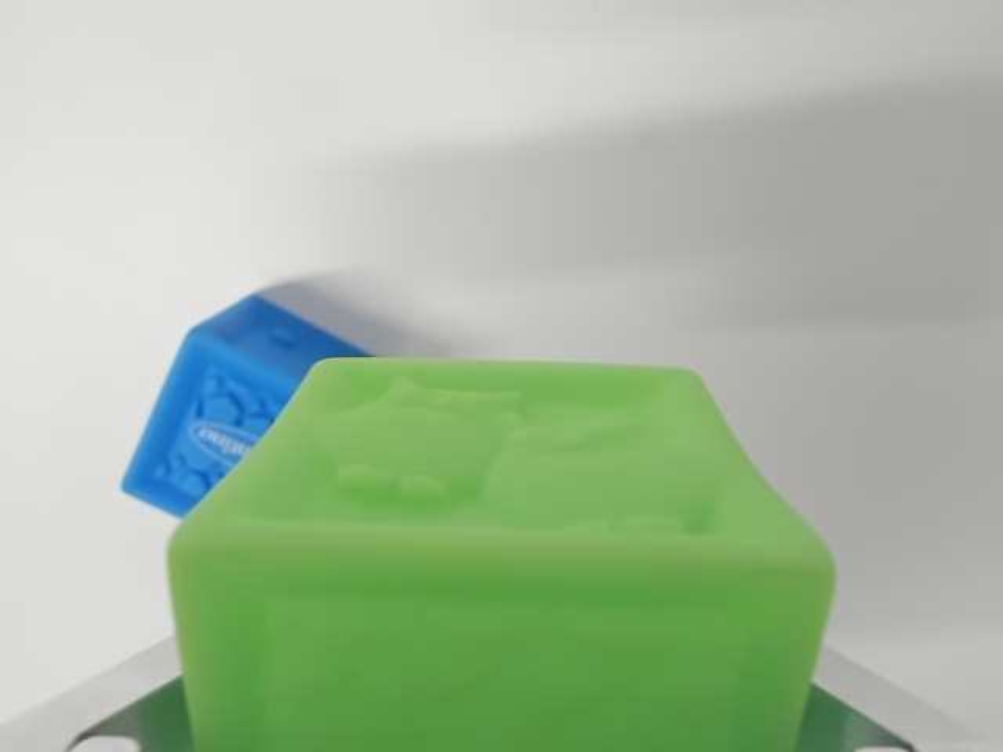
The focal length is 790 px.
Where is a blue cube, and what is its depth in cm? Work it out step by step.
Location: (245, 359)
Edge pixels: (124, 478), (303, 320)
Size in pixels = √((303 − 124)² + (478 − 320)²) = 239 px
True size ≈ 7.1 cm
Depth = focal length × true size / size in pixels = 790 × 7.1 / 239 = 23.5 cm
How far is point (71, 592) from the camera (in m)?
0.293
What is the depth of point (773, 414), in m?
0.270
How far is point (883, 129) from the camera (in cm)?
24.3
